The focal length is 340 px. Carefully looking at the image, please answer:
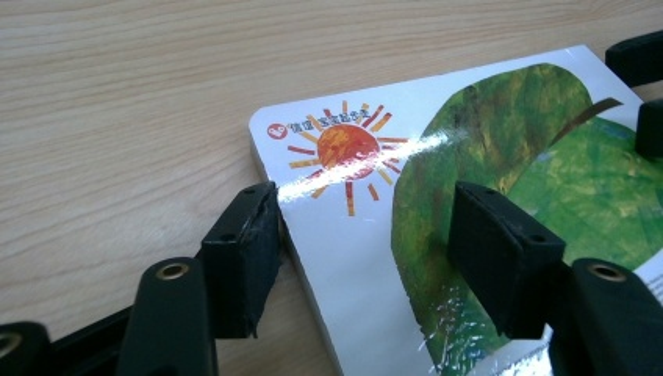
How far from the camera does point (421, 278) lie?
90 millimetres

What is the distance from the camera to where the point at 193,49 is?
0.145 meters

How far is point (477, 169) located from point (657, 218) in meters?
0.064

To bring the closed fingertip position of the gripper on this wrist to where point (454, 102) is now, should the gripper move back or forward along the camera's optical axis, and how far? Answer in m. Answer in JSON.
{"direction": "forward", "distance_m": 0.018}

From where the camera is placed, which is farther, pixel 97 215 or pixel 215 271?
pixel 97 215

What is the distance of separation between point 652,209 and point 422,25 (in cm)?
13.2

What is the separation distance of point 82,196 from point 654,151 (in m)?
0.201

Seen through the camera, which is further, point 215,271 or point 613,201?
point 613,201

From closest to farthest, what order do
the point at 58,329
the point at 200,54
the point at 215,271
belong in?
1. the point at 215,271
2. the point at 58,329
3. the point at 200,54

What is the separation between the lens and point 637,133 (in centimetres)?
13.0

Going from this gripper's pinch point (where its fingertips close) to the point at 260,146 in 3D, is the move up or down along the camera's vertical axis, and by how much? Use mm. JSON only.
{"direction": "up", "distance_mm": 20}

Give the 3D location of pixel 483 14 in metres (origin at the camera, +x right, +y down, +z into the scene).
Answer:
(0.091, -0.103, 0.201)

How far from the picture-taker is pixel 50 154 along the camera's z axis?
11.1 cm

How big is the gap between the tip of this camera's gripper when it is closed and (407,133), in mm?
31

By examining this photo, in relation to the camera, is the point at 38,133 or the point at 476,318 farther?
the point at 38,133

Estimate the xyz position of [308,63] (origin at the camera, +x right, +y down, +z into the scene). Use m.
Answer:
(-0.010, -0.057, 0.154)

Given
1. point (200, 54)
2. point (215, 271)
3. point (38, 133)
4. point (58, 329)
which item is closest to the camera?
point (215, 271)

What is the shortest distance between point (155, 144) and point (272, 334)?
77mm

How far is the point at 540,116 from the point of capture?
0.138 m

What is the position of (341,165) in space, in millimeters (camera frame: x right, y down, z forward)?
(3, -7, 102)

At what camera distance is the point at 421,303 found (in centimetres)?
8.7

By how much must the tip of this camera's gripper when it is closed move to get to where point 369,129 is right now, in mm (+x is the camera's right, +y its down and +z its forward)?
(3, -27, 0)

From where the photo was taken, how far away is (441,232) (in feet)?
0.319

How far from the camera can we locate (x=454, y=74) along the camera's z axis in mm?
143

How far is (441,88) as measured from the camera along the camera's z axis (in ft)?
0.443

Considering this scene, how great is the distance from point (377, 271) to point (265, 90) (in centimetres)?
9.1
